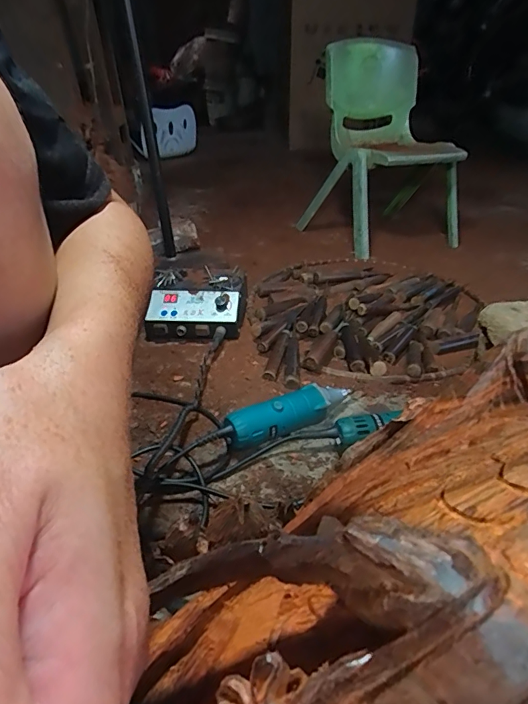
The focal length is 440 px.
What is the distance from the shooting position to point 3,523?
0.285 feet

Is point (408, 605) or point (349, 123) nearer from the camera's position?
point (408, 605)

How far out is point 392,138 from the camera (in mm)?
1352

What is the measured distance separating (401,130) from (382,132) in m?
0.057

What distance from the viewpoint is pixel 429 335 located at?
2.708 ft

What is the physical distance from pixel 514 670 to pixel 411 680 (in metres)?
0.019

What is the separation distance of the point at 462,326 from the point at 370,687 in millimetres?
865

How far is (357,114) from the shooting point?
1.352 m

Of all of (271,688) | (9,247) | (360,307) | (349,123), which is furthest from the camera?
(349,123)

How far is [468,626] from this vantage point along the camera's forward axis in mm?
79

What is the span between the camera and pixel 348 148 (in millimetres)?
1174

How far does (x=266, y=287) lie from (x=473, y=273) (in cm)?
75.3

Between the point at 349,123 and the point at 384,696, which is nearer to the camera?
the point at 384,696

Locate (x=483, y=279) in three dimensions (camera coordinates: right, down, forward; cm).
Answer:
(67.0, -22.0, 133.6)

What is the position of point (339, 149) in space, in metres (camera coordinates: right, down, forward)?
(0.210, -0.563, 1.220)

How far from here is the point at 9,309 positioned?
0.194 m

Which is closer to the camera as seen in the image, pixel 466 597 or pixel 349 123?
pixel 466 597

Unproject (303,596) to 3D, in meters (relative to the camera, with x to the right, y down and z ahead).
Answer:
(0.012, 0.074, 0.133)

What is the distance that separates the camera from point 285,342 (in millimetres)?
776

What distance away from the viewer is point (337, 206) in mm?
1688

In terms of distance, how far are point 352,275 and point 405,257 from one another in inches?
21.83

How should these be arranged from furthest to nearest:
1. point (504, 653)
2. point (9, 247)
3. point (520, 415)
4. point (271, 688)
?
point (9, 247) > point (520, 415) > point (271, 688) > point (504, 653)

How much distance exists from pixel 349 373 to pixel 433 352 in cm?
17.2
